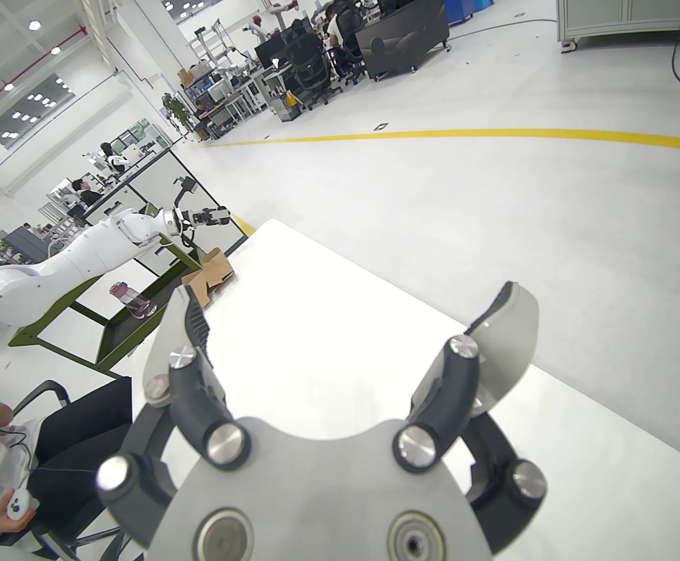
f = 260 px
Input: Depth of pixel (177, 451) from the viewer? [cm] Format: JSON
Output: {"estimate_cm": 43.5}
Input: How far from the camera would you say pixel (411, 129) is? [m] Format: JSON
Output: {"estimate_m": 2.189}
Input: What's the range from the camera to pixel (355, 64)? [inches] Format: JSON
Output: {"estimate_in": 148.4}
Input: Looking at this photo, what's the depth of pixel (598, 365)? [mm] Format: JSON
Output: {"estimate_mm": 671}
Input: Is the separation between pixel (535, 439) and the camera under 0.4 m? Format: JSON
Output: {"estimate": true}
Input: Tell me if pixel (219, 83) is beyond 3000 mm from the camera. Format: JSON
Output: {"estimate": true}
